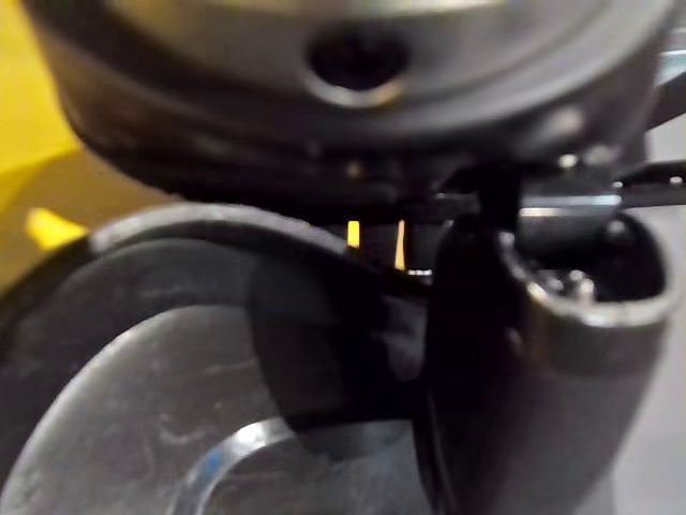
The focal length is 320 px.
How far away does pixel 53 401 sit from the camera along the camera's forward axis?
0.245 ft

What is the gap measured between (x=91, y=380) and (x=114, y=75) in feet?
0.25

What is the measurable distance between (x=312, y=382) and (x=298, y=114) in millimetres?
76

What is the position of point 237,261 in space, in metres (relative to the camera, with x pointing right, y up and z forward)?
(-0.044, 0.005, 0.116)

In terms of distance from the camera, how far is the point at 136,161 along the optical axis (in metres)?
0.09

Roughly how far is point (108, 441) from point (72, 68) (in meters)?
0.10

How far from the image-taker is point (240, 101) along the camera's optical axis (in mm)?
45

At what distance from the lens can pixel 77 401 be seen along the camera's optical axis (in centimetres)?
8.7

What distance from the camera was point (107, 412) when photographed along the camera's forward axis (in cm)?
8.9

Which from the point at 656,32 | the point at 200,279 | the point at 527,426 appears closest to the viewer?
the point at 527,426

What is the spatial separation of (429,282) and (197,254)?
0.287 feet

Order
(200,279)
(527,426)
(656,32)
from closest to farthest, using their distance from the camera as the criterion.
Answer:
(527,426)
(656,32)
(200,279)

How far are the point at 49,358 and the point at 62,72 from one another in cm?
6.4

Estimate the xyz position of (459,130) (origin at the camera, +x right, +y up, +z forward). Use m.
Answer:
(0.016, 0.023, 0.050)

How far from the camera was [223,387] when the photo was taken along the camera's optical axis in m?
0.09

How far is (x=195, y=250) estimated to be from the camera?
4.47 inches

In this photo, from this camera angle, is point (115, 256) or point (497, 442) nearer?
point (497, 442)

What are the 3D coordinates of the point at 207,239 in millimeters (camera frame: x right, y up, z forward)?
(-47, 11, 98)

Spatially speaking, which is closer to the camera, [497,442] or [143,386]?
[497,442]

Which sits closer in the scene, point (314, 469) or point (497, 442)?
point (497, 442)

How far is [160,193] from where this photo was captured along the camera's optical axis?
0.08m

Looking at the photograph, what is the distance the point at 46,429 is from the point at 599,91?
0.16 metres

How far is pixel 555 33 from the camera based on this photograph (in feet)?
0.15
